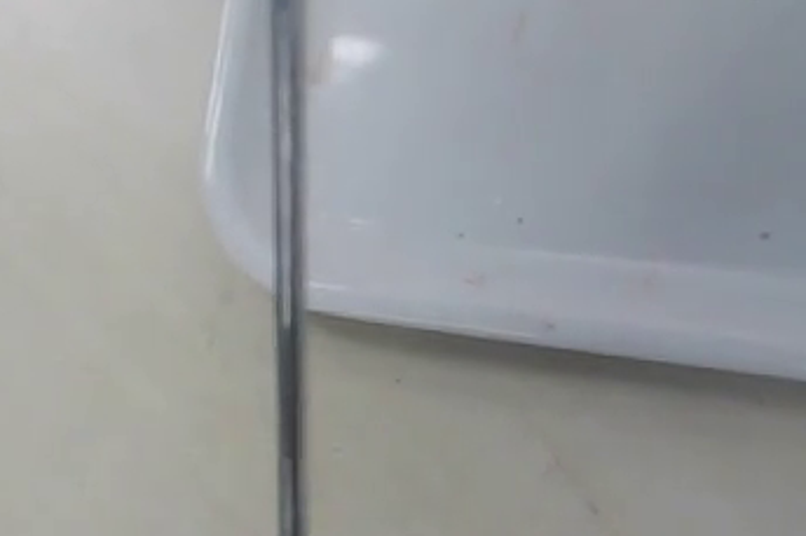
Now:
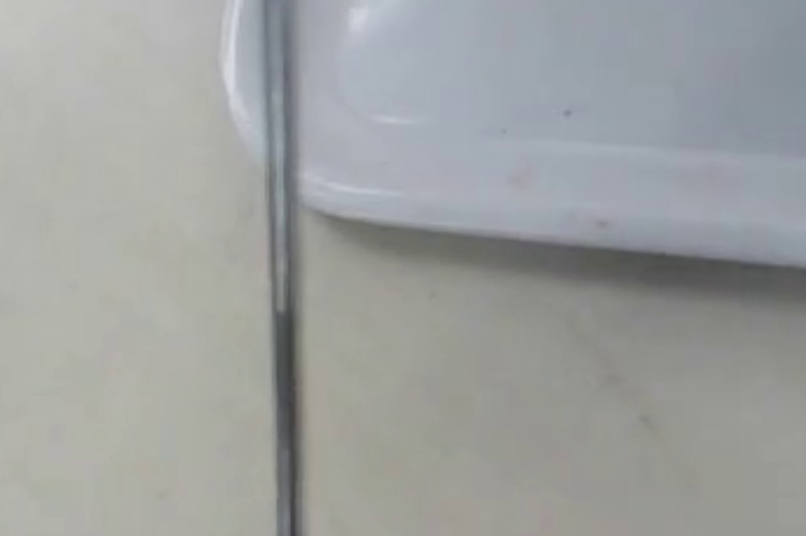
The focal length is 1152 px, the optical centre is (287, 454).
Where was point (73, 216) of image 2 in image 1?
[61, 298]
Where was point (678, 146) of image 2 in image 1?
[617, 256]
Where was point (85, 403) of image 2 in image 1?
[69, 474]
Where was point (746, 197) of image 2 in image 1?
[677, 307]
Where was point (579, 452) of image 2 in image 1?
[527, 533]
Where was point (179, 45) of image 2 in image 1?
[162, 143]
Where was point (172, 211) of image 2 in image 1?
[153, 297]
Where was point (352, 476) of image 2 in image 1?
out of view
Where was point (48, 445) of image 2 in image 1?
[33, 513]
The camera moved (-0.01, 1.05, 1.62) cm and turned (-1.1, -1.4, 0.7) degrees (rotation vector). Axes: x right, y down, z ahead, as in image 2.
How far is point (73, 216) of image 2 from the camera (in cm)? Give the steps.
In image 1: (61, 298)
Lens distortion: small
Without the rotation = (61, 298) rotated by (1.1, 1.4, -0.7) degrees = (88, 279)
Shift in y = 279 - 216 = 63 px
Pixels from centre = 279 - 454 = -175 px
Depth = (focal length * move down - pixels from centre * move ahead) / shift = (1152 * 1.05 - (-175) * 1.62) / 63 = (1209.6 - (-283.5)) / 63 = 1493.1 / 63 = 23.7 cm
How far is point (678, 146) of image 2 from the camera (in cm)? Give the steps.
In image 1: (617, 256)
Lens distortion: small
Without the rotation = (617, 256) rotated by (1.1, 1.4, -0.7) degrees = (646, 227)
Shift in y = 227 - 146 = 81 px
Pixels from centre = 227 - 454 = -227 px
Depth = (focal length * move down - pixels from centre * move ahead) / shift = (1152 * 1.05 - (-227) * 1.62) / 81 = (1209.6 - (-367.74)) / 81 = 1577.34 / 81 = 19.5 cm
